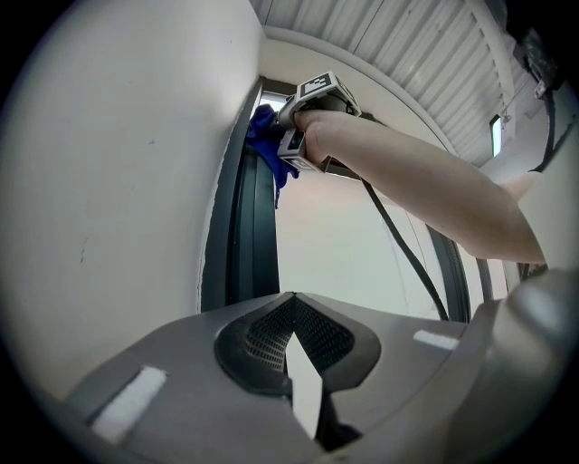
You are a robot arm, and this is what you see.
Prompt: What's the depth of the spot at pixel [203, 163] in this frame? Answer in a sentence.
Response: It's about 14.5 centimeters away.

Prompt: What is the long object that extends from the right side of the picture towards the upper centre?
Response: It is a person's bare arm.

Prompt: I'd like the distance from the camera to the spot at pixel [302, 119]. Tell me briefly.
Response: Close to 17.4 centimeters.

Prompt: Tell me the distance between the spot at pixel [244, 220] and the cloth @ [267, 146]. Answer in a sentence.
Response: It comes to 15.8 centimeters.

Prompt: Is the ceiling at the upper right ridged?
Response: Yes, the ceiling at the upper right has visible ridges.

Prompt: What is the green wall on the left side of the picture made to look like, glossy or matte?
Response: The wall is white, not green.

